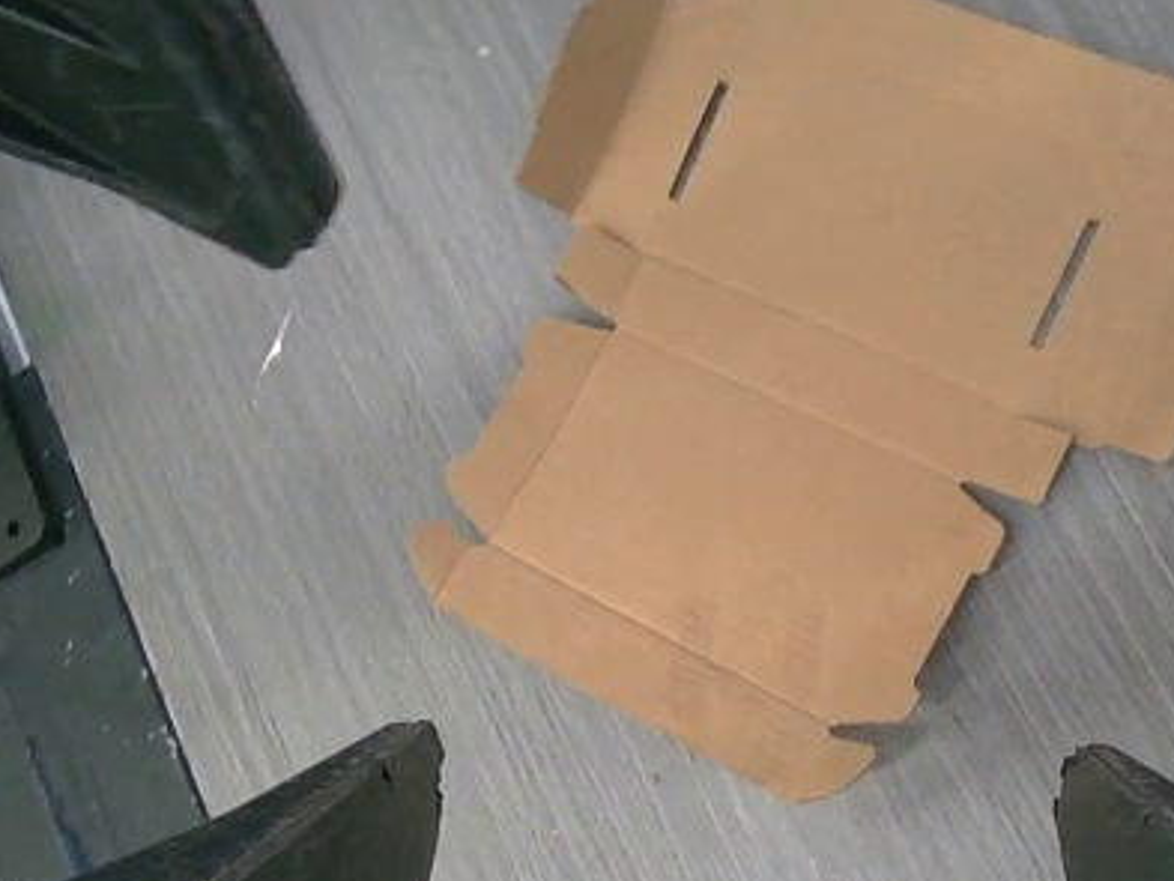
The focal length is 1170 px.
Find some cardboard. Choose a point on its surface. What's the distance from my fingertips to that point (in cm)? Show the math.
Where the fingertips would meet: at (744, 755), depth ≈ 14.9 cm
Cardboard: at (903, 243), depth ≈ 35.3 cm
Ahead = object depth − fingertip depth = 35.3 − 14.9 = 20.4 cm
Right of the fingertips ≈ 4.4 cm
Down from the fingertips ≈ -13.0 cm
Distance = √(ahead² + right² + down²) = √(20.4² + 4.4² + (-13.0)²) = 24.6 cm
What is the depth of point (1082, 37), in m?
0.34
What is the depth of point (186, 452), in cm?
42.8
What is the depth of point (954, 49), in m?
0.35
